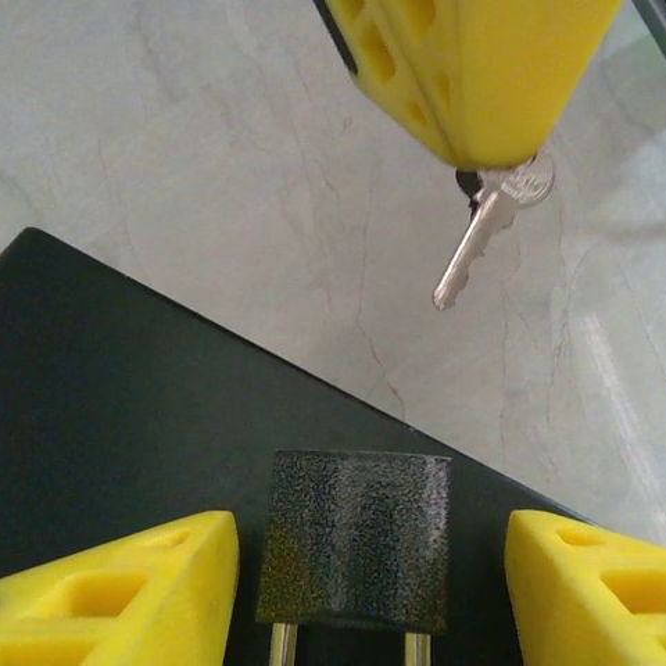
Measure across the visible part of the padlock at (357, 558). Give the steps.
Physical size ≈ 3.0 cm
Opposite edges: (262, 557), (446, 560)
Size in the image = √((446 - 262)² + (560 - 557)²) = 184 px
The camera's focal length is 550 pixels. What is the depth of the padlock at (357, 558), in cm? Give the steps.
Depth = focal length · physical size / size in the image = 550 · 3.0 / 184 = 9.0 cm
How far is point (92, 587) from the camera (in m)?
0.070
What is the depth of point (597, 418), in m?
0.282
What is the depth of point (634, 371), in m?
0.291
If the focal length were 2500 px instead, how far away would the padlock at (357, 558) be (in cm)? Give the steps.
Depth = focal length · physical size / size in the image = 2500 · 3.0 / 184 = 40.8 cm
